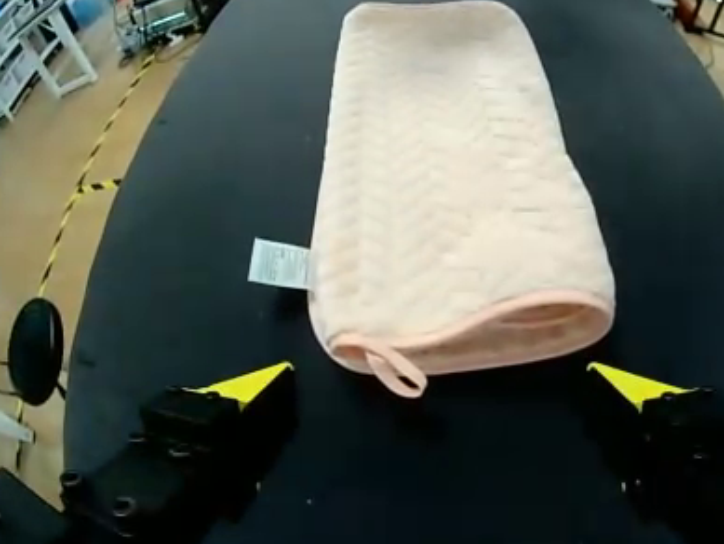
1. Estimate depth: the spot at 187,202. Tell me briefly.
The camera sees the spot at 187,202 at a depth of 12.9 inches.
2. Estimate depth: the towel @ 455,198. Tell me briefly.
The camera sees the towel @ 455,198 at a depth of 8.9 inches.
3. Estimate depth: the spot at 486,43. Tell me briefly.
The camera sees the spot at 486,43 at a depth of 11.5 inches.
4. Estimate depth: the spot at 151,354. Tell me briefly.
The camera sees the spot at 151,354 at a depth of 10.7 inches.
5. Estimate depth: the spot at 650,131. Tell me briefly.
The camera sees the spot at 650,131 at a depth of 10.5 inches.
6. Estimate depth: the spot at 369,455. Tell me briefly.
The camera sees the spot at 369,455 at a depth of 8.6 inches.
